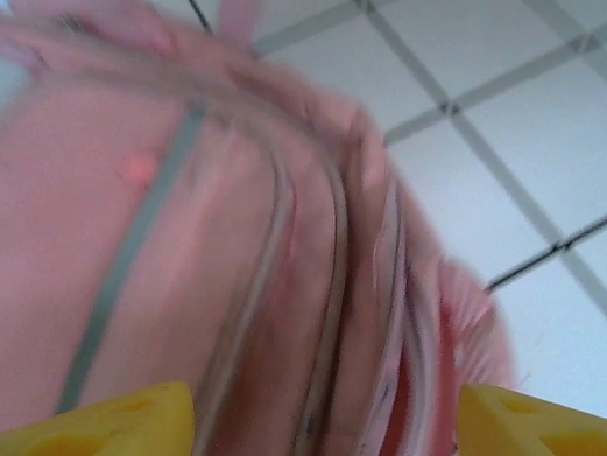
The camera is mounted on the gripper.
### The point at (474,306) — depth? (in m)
0.163 m

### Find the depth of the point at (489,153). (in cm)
25.7 cm

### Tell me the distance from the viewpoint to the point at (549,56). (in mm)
282 mm

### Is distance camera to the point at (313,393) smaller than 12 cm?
no

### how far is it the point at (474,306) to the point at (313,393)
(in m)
0.066 m

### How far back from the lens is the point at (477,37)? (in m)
0.292 m

